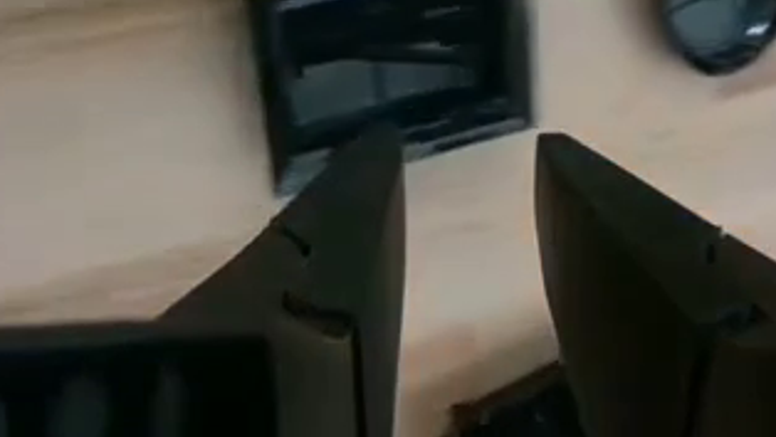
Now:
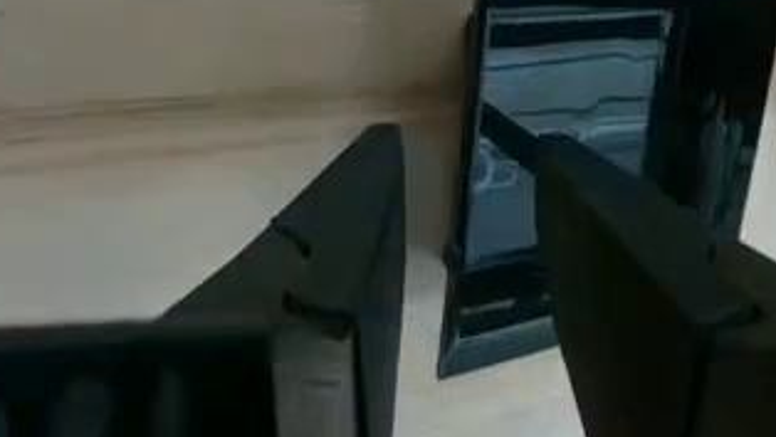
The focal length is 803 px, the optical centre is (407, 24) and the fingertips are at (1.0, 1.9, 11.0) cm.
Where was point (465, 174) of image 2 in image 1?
[266, 53]
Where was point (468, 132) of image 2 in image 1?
[259, 20]
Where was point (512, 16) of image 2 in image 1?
out of view
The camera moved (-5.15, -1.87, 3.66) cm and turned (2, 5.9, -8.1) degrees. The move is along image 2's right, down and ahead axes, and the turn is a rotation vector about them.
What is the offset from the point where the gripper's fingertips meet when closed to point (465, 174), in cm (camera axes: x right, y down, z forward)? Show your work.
In image 1: (266, 53)
Lens distortion: small
Corrected for the turn = (266, 53) rotated by (-2, -5.9, 8.1) degrees = (174, 55)
Parallax in x = 174 - 465 = -291 px
Pixels from centre = 174 - 407 = -233 px
Depth = (focal length × move right - pixels from centre × move ahead) / parallax = (803 × (-5.15) - (-233) × 3.66) / (-291) = (-4135.45 - (-852.78)) / (-291) = -3282.67 / (-291) = 11.3 cm
Right of the camera = (x - centre x) × depth / focal length = (465 - 407) × 11.3 / 803 = 0.8 cm
Down from the camera = (y - centre y) × depth / focal length = (174 - 24) × 11.3 / 803 = 2.1 cm
From the fingertips = (right, down, depth) - fingertips = (0.8, 2.1, 11.3) - (1.0, 1.9, 11.0) = (-0.2, 0.2, 0.3) cm
Would the fingertips close on that exact spot? yes
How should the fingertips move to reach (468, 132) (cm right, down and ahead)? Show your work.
In image 1: (259, 20)
Lens distortion: small
Corrected for the turn = (259, 20) rotated by (-2, -5.9, 8.1) degrees = (172, 21)
Parallax in x = 172 - 468 = -296 px
Pixels from centre = 172 - 407 = -235 px
Depth = (focal length × move right - pixels from centre × move ahead) / parallax = (803 × (-5.15) - (-235) × 3.66) / (-296) = (-4135.45 - (-860.1)) / (-296) = -3275.35 / (-296) = 11.1 cm
Right of the camera = (x - centre x) × depth / focal length = (468 - 407) × 11.1 / 803 = 0.8 cm
Down from the camera = (y - centre y) × depth / focal length = (132 - 24) × 11.1 / 803 = 1.5 cm
From the fingertips = (right, down, depth) - fingertips = (0.8, 1.5, 11.1) - (1.0, 1.9, 11.0) = (-0.2, -0.4, 0.1) cm
Would the fingertips close on that exact spot? yes
